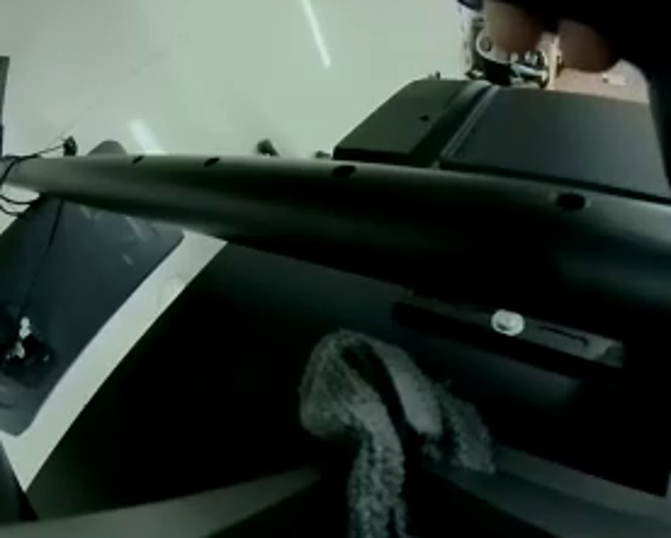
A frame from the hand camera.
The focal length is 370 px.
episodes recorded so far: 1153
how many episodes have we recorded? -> We've recorded 1153 episodes so far.
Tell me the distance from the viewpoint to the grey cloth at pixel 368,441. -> It's roughly 90 mm from the lens.
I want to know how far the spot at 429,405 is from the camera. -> Somewhere near 98 mm.
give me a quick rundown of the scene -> A fuzzy grey cloth hangs in or over a dark area, below a long dark bar-like edge with small dark spots along it. Behind that is a pale, shiny surface with some dark panels, plus thin cables at the left. What look like fingertips show at the top right next to some small metallic parts.
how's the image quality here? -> Dim, soft and greenish, with crushed shadows.
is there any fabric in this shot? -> Yes, there's a fuzzy grey piece of fabric near the bottom middle.
